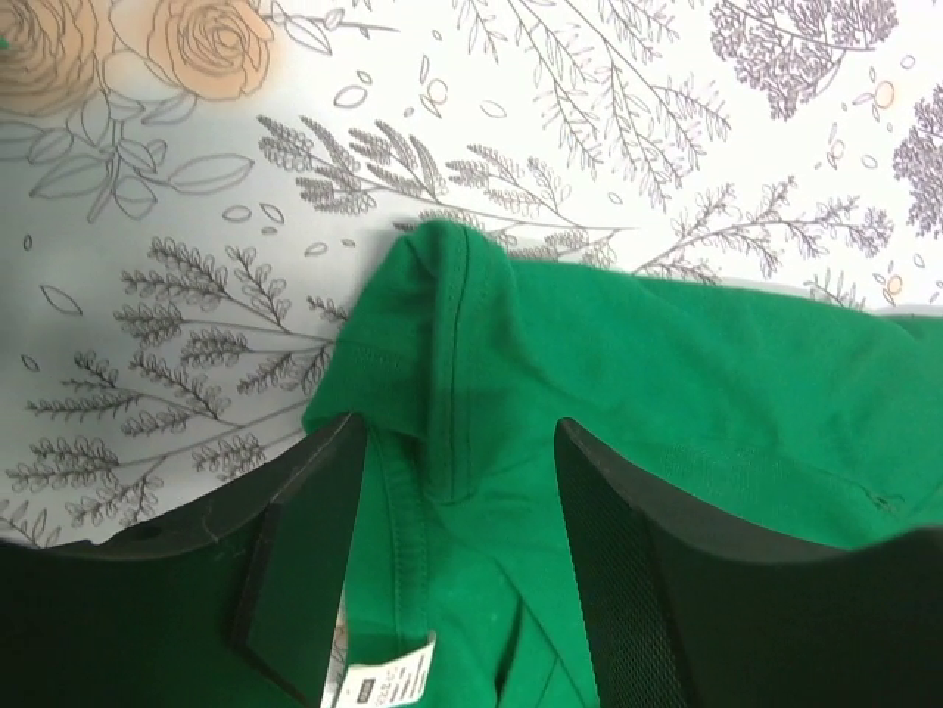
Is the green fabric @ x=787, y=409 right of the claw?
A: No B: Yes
B
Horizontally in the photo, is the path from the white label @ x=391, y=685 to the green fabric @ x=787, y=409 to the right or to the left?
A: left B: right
B
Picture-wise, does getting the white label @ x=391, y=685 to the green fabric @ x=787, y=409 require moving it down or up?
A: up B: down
A
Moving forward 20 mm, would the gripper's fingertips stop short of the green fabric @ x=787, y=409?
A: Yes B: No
A
